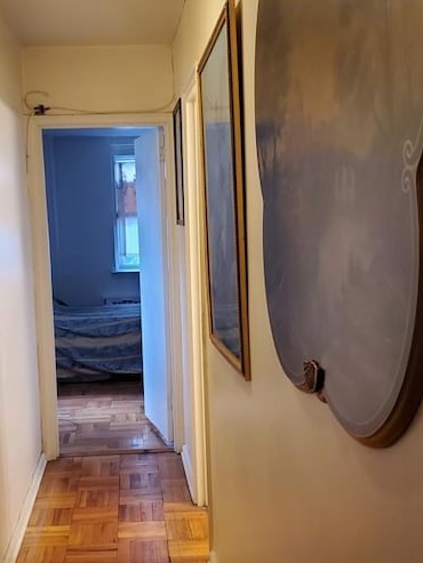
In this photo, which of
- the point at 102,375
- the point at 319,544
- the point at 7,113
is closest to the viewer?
the point at 319,544

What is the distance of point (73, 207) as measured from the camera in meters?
6.83

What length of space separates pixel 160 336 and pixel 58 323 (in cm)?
186

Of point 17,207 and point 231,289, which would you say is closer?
point 231,289

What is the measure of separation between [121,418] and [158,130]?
1950 millimetres

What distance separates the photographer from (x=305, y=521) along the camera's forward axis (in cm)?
116

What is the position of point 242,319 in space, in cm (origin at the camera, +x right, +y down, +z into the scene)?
(7, 9, 162)

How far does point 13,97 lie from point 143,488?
2.03m

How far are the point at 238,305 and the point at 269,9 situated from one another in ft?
2.34

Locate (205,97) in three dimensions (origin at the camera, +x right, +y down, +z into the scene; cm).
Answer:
(-2, -56, 212)

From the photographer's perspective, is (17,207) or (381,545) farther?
(17,207)

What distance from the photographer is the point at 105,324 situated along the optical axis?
5.58 m

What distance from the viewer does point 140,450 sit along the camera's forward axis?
390 centimetres

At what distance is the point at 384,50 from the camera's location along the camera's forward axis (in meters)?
0.70

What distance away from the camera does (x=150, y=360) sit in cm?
426

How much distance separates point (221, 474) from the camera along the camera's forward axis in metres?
2.25

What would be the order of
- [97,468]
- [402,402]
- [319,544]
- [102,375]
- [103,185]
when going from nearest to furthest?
[402,402] < [319,544] < [97,468] < [102,375] < [103,185]

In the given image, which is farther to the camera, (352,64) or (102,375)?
(102,375)

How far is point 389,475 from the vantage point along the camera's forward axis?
772 mm

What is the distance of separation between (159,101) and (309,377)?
2.90 m

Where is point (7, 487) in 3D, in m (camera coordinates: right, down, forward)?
(-0.81, 0.82, 2.63)

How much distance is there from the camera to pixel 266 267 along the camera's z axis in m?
1.30

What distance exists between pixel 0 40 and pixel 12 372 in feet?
4.75
